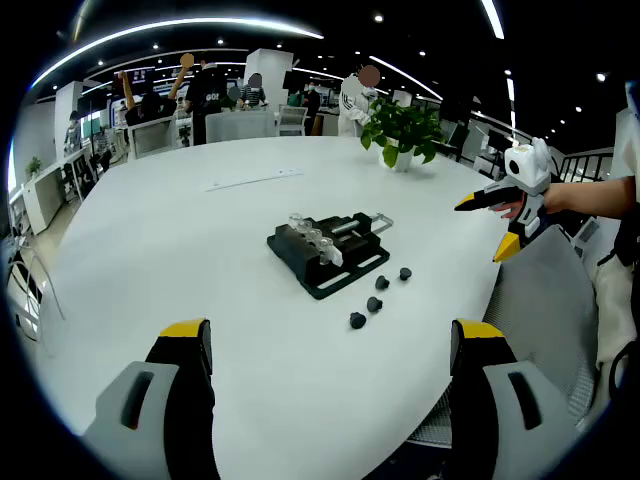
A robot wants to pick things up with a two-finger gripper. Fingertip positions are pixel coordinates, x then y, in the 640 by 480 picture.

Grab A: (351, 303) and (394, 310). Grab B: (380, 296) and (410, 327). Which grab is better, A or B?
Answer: A

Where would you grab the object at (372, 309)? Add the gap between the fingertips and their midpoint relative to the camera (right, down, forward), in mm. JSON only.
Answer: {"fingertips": [[357, 298], [389, 315]], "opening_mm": 46, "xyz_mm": [55, 91, 243]}

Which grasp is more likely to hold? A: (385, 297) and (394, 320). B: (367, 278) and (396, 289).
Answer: B

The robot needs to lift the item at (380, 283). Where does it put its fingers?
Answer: [[375, 296], [386, 274]]

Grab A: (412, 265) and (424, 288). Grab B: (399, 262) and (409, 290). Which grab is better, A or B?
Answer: B

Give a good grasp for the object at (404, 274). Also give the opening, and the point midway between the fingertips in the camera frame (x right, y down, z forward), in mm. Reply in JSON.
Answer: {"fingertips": [[399, 264], [409, 288]], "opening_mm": 51, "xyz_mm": [113, 66, 297]}

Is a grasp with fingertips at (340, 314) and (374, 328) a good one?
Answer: Yes

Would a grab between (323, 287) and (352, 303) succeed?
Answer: No

